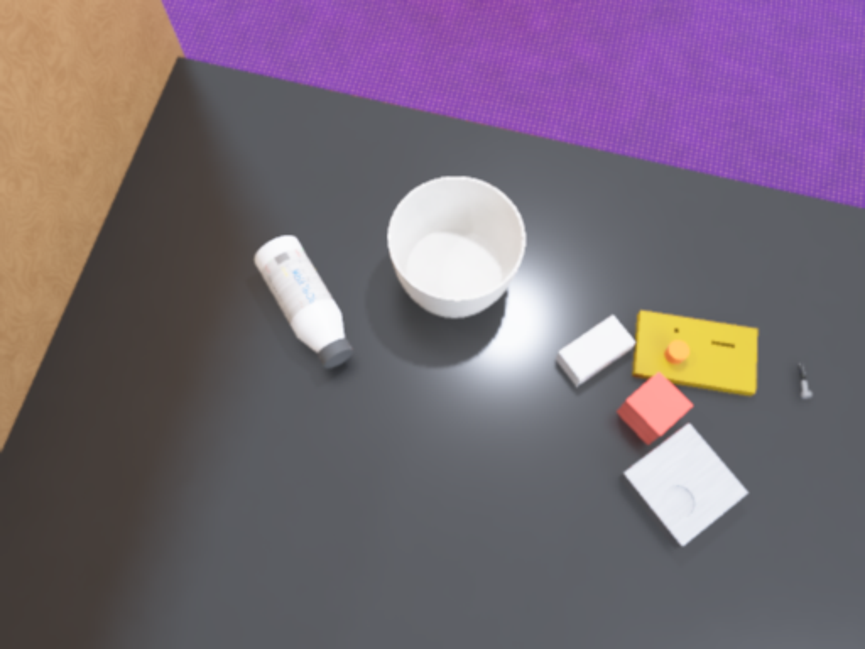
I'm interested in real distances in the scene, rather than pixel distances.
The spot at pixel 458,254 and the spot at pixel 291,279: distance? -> approx. 16.6 centimeters
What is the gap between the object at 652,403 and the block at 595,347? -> approx. 3.5 centimeters
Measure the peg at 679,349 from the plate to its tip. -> approx. 1.5 centimeters
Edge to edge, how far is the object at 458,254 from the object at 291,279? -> approx. 6.3 centimeters
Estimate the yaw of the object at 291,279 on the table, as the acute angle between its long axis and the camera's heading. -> approx. 32 deg
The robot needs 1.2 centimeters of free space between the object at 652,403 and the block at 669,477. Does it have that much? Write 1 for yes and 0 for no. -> 0
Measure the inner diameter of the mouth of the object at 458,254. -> approx. 11.8 centimeters
